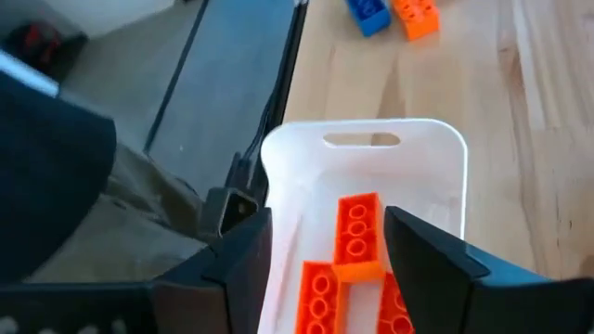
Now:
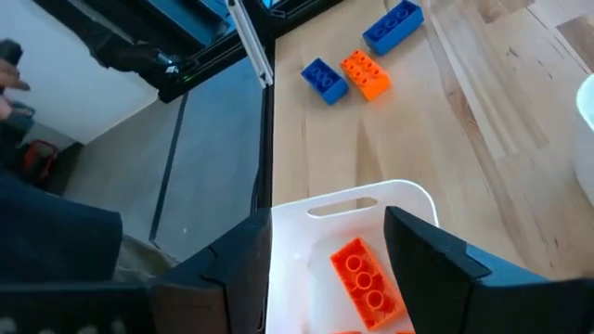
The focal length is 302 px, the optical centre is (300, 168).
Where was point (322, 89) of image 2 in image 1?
[362, 16]
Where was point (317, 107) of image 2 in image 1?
[352, 36]
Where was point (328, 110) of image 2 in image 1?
[362, 42]
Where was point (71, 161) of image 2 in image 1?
[73, 55]
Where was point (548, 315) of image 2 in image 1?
on the gripper
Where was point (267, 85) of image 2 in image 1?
[300, 4]
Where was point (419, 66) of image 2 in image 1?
[476, 13]
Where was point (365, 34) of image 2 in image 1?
out of view
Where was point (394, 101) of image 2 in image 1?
[438, 47]
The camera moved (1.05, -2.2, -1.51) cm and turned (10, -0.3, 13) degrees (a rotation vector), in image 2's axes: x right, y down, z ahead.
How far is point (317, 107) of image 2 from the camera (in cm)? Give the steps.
Match in image 1: (352, 36)
Lens distortion: small
Corrected for the turn = (352, 36) rotated by (-10, 0.3, -13) degrees = (327, 87)
Parallax in y = 87 - 107 = -20 px
Pixels from centre = 87 - 168 = -81 px
Depth = (focal length · move down - pixels from centre · move ahead) / parallax = (302 · (-2.2) - (-81) · (-1.51)) / (-20) = (-664.4 - 122.31) / (-20) = -786.71 / (-20) = 39.3 cm
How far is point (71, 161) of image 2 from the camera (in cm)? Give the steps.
Match in image 1: (73, 55)
Lens distortion: small
Corrected for the turn = (73, 55) rotated by (-10, 0.3, -13) degrees = (70, 163)
Parallax in y = 163 - 161 = 2 px, too small to triangulate
Estimated depth ≈ 317.4 cm
